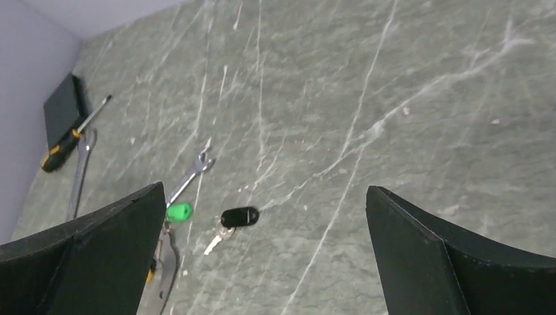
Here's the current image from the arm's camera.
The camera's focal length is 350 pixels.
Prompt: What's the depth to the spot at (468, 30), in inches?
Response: Roughly 13 in from the viewpoint.

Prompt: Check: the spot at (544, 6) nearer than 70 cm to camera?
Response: Yes.

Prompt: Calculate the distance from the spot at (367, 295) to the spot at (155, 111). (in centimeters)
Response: Looks like 43 cm.

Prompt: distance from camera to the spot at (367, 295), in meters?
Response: Roughly 0.31 m.

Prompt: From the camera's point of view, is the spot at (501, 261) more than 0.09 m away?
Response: No.

